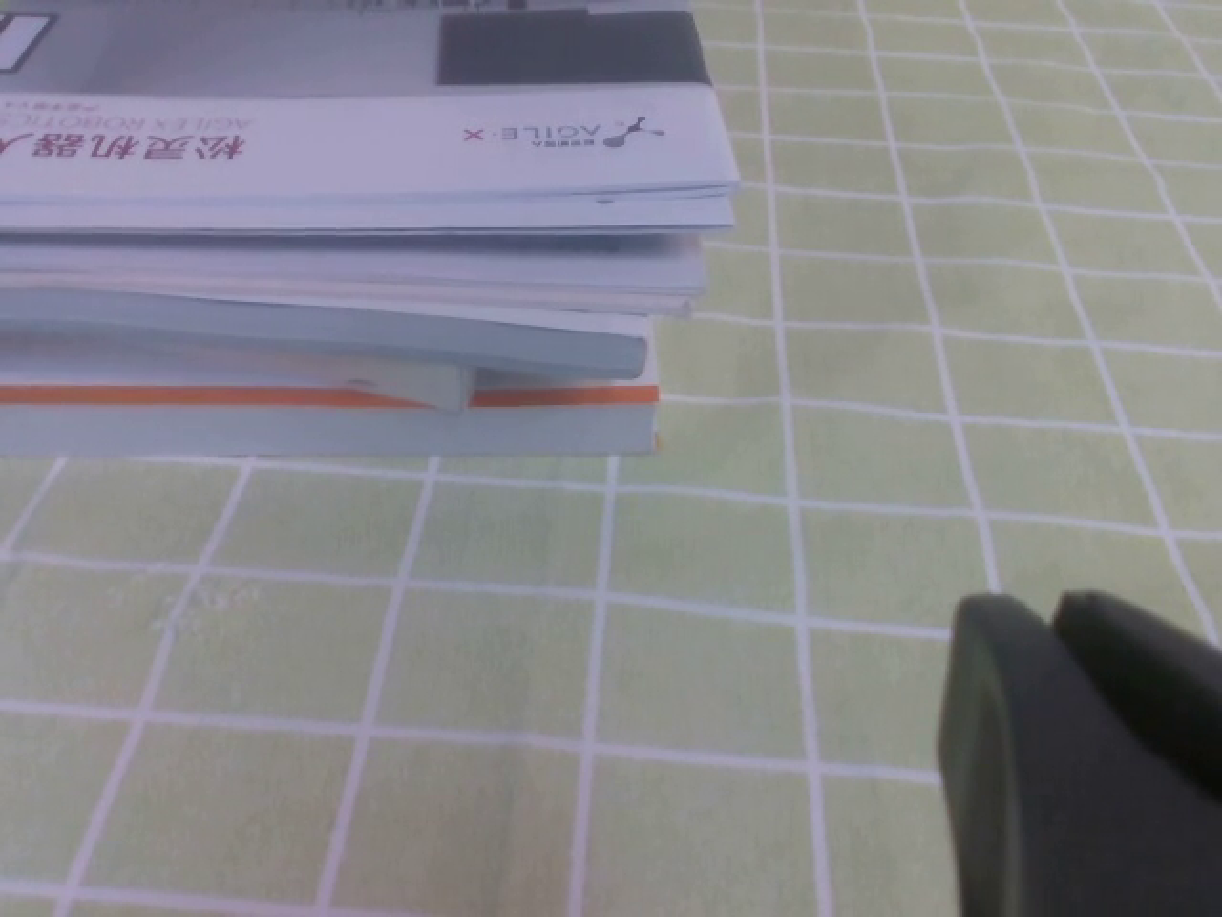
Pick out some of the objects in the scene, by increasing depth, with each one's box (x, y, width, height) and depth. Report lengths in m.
white paper booklet: [0, 197, 735, 40]; 0.281 m
white paper booklet: [0, 235, 706, 80]; 0.285 m
white paper booklet: [0, 0, 739, 231]; 0.308 m

